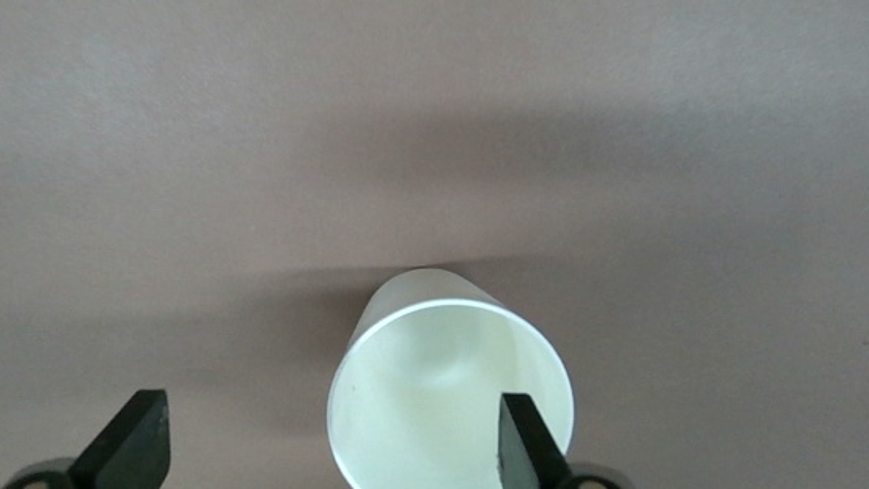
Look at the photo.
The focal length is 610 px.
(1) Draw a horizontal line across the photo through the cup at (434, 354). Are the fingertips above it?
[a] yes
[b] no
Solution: b
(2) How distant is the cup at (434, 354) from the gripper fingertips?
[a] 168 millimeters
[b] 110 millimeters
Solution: b
